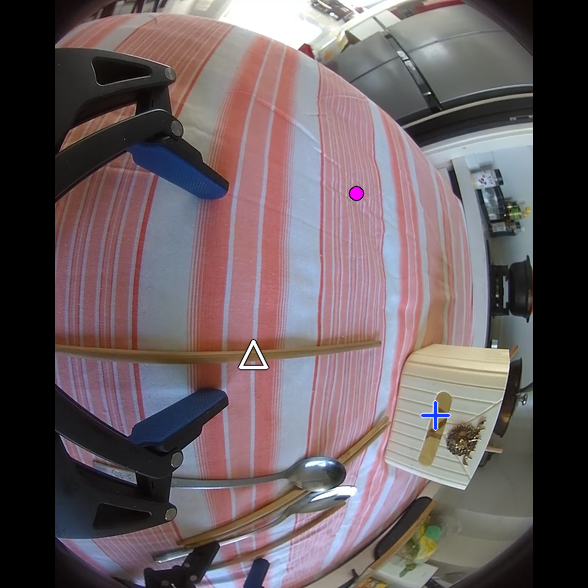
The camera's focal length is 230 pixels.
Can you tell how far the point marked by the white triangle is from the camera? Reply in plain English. Along the camera's viewing axis, the point marked by the white triangle is 5 inches out.
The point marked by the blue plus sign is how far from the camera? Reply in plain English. The estimated depth of the point marked by the blue plus sign from the camera is 7 inches.
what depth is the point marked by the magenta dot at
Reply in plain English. Along the camera's viewing axis, the point marked by the magenta dot is 7 inches out.
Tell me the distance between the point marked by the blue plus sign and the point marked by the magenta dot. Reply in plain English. From the point marked by the blue plus sign to the point marked by the magenta dot it is 9 inches.
